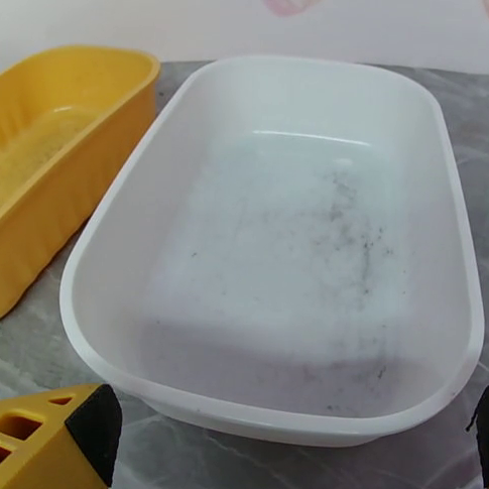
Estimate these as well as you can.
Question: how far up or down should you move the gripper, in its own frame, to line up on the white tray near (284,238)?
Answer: For the arm to point straight at the white tray near (284,238), its up/down shift in the gripper's own frame is 0.048 meters down.

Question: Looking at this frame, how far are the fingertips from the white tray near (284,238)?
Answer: The gap is 0.164 meters.

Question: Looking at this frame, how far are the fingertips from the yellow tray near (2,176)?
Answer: The gap is 0.311 meters.

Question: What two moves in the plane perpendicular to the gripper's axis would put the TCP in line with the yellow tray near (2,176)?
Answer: Go 0.237 meters to the left and 0.023 meters down.

